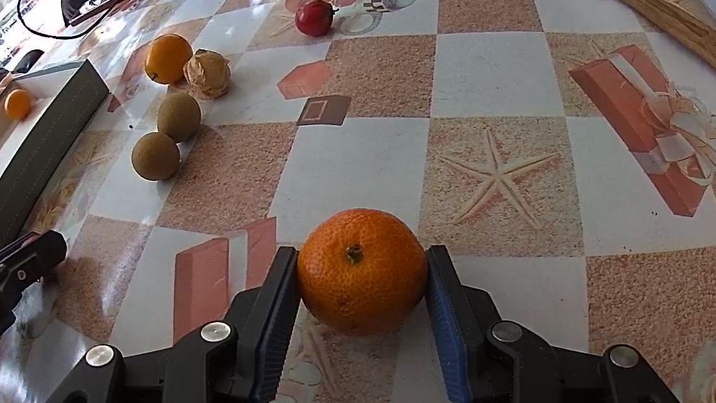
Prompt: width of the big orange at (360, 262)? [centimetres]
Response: 3.5 cm

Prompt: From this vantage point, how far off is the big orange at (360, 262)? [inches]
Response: 3.9 in

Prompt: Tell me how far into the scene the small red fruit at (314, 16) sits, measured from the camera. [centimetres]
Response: 23.1 cm

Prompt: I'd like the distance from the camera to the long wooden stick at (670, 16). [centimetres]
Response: 16.7 cm

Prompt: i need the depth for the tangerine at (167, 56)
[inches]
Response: 9.3 in

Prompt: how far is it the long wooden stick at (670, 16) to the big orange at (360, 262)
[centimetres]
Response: 21.9 cm

